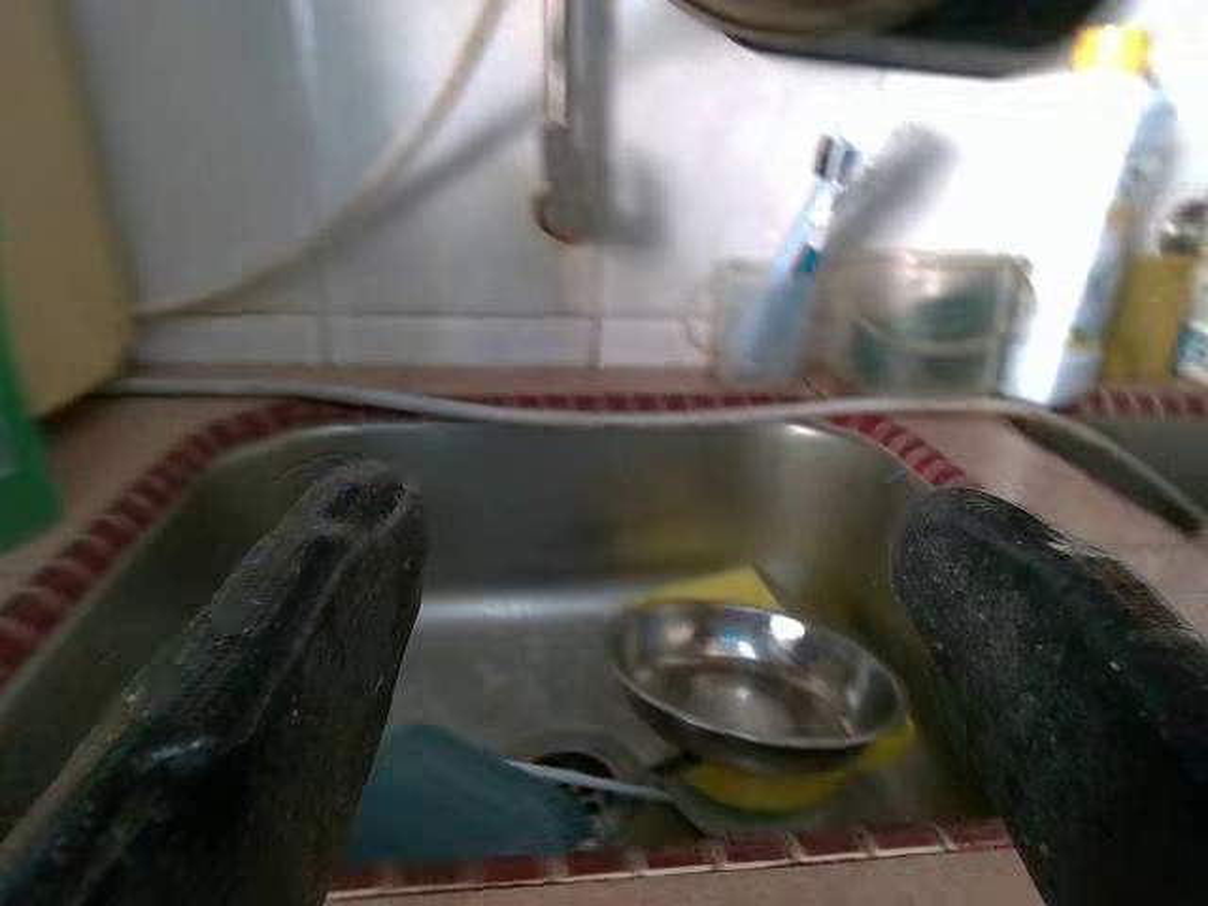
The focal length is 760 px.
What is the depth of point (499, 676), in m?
0.485
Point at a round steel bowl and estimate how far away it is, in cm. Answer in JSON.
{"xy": [748, 687], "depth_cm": 40.1}
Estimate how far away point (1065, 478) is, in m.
0.409
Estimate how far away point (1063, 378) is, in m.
0.501
